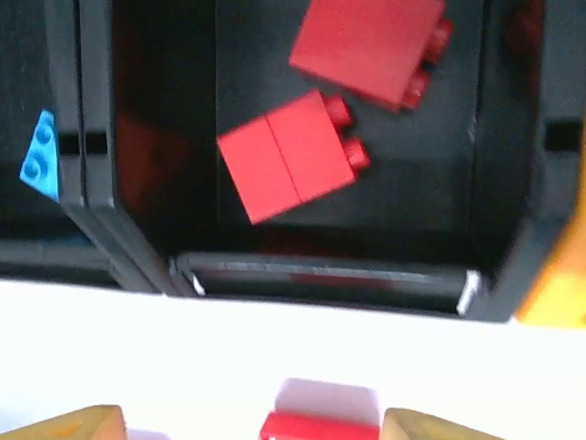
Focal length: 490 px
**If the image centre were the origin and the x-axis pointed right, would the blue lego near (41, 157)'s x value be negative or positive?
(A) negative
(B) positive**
(A) negative

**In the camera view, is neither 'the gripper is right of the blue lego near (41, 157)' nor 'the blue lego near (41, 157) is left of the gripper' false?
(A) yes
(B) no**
(A) yes

